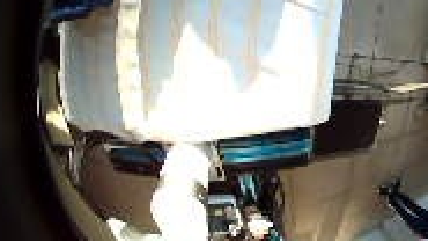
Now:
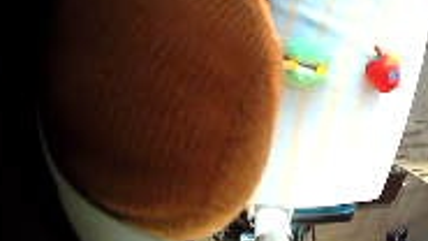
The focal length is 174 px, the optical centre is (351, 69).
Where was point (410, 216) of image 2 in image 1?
[401, 164]
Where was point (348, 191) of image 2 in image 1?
[272, 105]
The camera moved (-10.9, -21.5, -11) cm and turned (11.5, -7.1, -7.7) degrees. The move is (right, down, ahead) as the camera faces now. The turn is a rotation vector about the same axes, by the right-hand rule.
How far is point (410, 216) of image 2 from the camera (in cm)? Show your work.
In image 1: (401, 164)
Lens distortion: too large to triangulate
Depth by eye: about 169.0 cm
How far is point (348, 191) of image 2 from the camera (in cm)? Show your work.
In image 1: (272, 105)
Lens distortion: too large to triangulate
Depth by eye: about 40.6 cm
